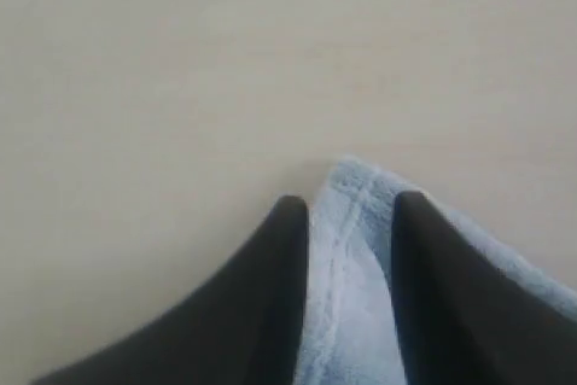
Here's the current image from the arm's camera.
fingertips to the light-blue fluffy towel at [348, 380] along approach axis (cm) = 9.8
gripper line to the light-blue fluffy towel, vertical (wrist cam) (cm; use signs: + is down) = +12.9
